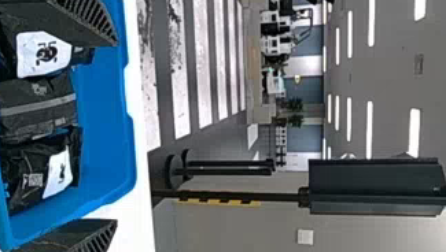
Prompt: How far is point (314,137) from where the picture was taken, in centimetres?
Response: 1096.7 centimetres.

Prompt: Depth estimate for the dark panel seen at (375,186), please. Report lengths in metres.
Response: 1.623 metres.

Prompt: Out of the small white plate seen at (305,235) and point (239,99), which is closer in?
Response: The small white plate seen at (305,235).

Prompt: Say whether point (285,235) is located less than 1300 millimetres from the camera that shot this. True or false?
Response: False.

